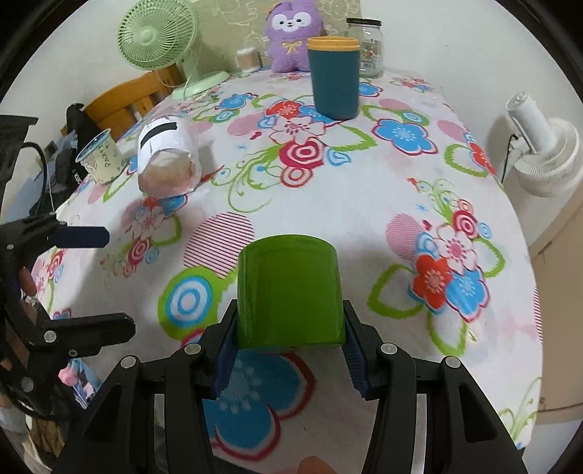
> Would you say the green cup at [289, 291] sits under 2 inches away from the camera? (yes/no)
No
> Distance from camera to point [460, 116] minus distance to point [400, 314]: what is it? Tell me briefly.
In this image, point [460, 116] is behind point [400, 314] by roughly 12.5 inches.
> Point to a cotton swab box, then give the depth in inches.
This image doesn't seem to have a cotton swab box in it.
